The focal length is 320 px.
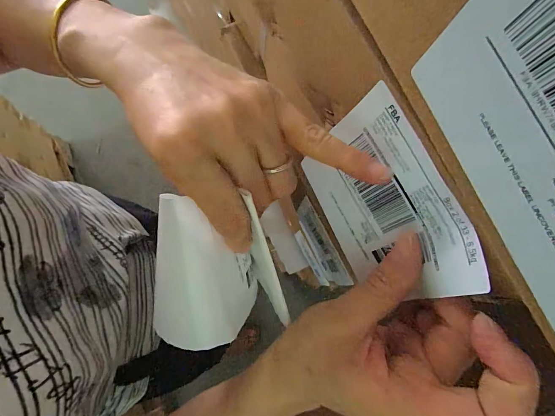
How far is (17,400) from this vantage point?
186 mm

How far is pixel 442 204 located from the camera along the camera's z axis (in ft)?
0.451

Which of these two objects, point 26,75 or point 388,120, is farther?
point 26,75

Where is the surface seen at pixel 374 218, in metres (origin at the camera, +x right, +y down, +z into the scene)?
(0.052, 0.006, 0.171)

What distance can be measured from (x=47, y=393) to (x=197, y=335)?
100 millimetres

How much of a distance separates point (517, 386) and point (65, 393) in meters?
0.254

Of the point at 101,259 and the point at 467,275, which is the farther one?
the point at 101,259

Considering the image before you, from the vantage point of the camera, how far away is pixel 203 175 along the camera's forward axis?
0.455 feet

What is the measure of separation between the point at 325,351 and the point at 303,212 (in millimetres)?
206

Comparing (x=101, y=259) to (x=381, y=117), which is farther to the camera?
(x=101, y=259)

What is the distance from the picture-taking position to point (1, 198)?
22.2cm

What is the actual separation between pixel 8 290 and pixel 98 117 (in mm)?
1813

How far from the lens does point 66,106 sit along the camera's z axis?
1.688 metres

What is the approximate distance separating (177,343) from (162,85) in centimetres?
15.2

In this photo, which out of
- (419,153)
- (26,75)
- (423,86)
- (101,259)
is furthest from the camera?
(26,75)

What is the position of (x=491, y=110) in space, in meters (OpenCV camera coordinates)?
(0.062, -0.028, 0.092)

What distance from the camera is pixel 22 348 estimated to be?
20.0cm

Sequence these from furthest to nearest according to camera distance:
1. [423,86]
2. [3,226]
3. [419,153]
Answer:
[3,226]
[419,153]
[423,86]

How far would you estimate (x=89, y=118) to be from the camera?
5.674ft

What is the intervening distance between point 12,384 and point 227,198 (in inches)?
6.89

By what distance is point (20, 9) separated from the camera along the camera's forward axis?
0.726ft

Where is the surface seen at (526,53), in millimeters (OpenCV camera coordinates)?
(60, -37, 77)

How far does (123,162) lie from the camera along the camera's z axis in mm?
1373
